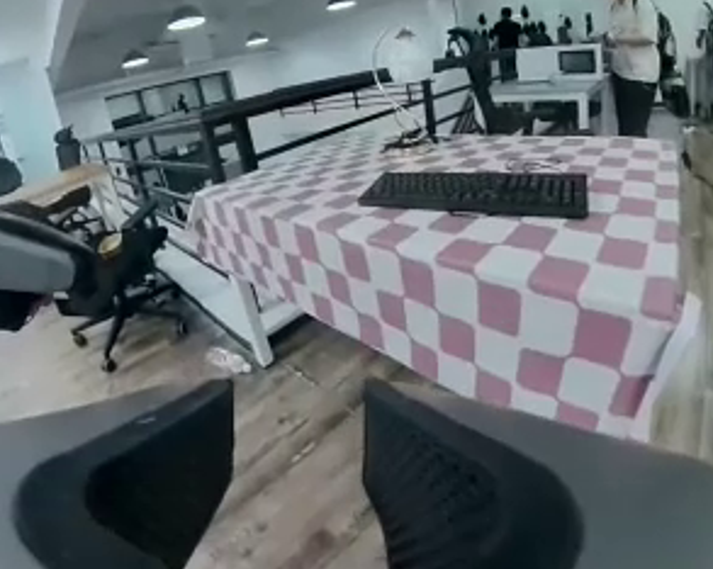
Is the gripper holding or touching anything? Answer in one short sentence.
No, the gripper is open and empty.
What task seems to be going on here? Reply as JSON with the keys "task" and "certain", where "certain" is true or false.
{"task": "approaching a table, perhaps to handle something on it", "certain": false}
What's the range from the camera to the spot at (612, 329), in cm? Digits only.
43
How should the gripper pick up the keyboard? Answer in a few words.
Grip its narrow edges, avoiding the keys.
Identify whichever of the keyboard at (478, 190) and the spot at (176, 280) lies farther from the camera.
spot at (176, 280)
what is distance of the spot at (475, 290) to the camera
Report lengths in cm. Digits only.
55
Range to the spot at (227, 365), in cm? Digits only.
159
